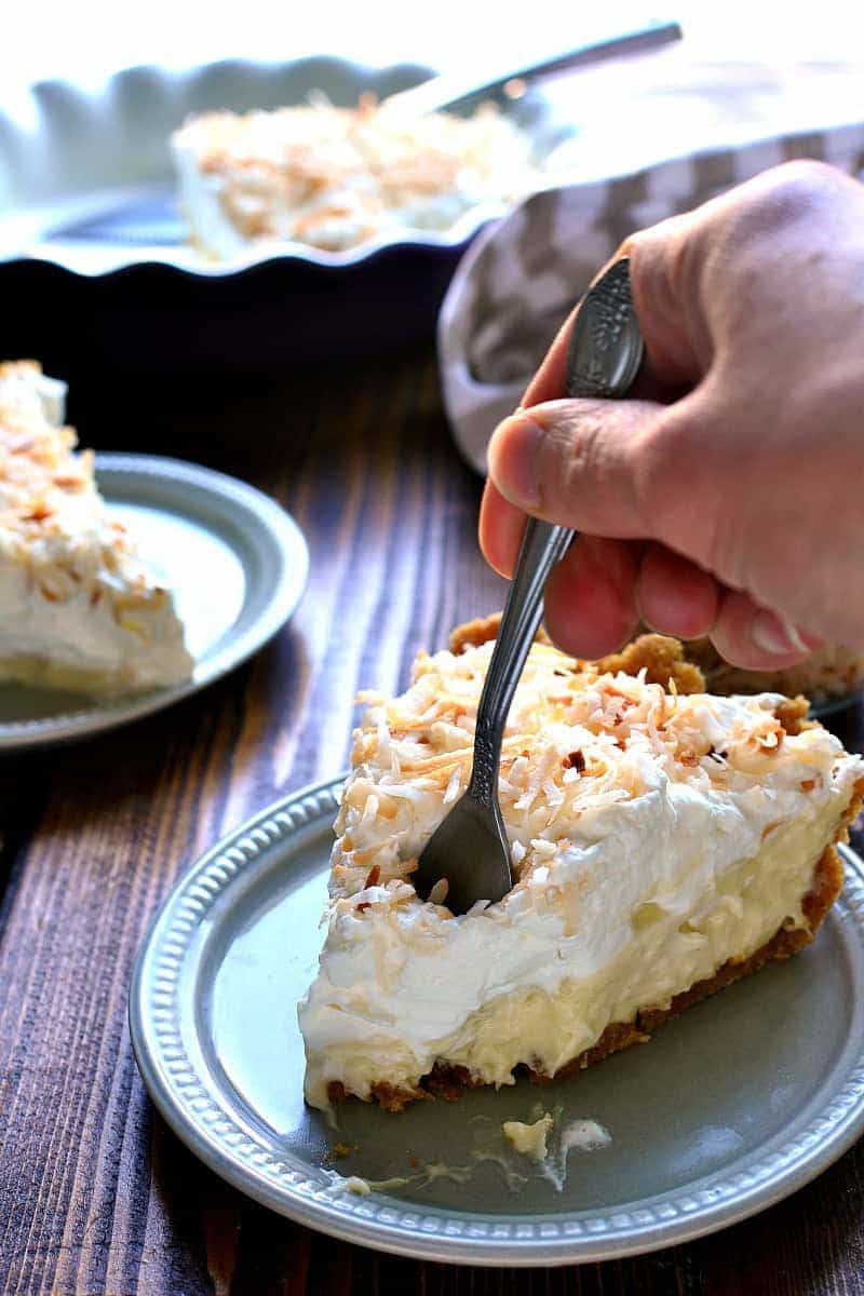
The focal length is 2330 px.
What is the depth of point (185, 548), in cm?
74.2
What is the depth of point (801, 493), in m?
0.424
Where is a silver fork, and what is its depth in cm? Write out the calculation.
Pixel: (521, 621)
Opposite edges: (448, 906), (624, 258)
Span in pixels = √((624 - 448)² + (906 - 258)²) = 671 px
Actual span ≈ 14.5 cm
Distance = focal length · actual span / span in pixels = 2330 · 14.5 / 671 = 50.4 cm
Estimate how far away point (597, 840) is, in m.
0.498
